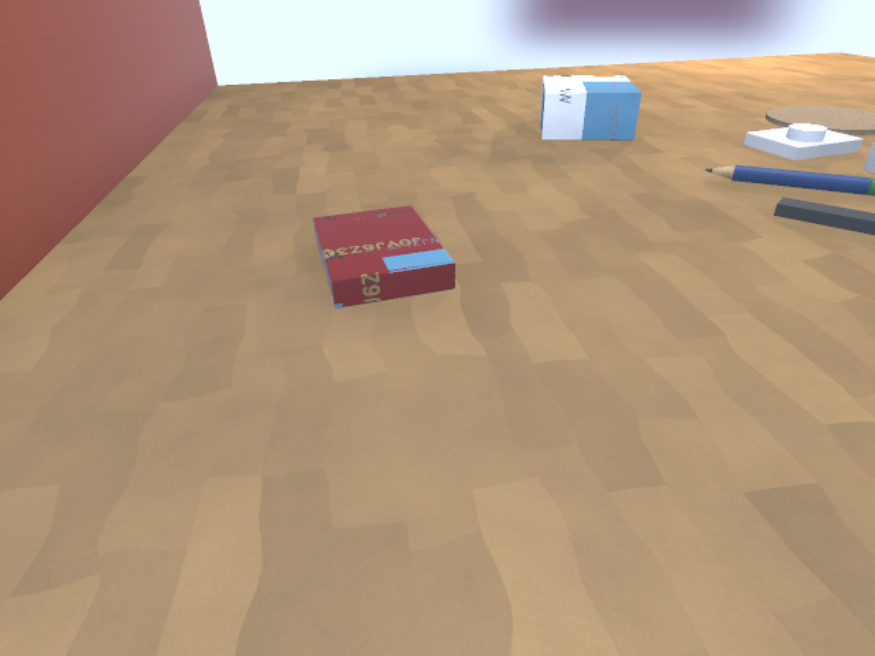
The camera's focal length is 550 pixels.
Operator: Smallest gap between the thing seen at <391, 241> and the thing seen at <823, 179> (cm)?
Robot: 20.8
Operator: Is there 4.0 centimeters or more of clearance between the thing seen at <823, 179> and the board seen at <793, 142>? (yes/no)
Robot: yes
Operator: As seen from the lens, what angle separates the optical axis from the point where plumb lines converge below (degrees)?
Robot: 58
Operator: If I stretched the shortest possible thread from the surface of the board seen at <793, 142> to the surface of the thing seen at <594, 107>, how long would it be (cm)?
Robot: 8.3
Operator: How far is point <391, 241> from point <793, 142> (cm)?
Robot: 33.1
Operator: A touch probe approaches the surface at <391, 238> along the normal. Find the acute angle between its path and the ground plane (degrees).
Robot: 90
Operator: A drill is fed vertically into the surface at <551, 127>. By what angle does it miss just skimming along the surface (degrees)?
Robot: 0
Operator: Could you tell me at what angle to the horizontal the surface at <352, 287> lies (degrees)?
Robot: 90
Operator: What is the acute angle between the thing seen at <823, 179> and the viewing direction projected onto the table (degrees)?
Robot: 62
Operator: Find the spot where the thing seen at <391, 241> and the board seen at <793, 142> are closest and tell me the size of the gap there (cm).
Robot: 29.4
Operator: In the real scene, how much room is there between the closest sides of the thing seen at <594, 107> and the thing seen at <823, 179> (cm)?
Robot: 10.1
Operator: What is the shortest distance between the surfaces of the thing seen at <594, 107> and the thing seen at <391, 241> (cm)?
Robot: 21.4
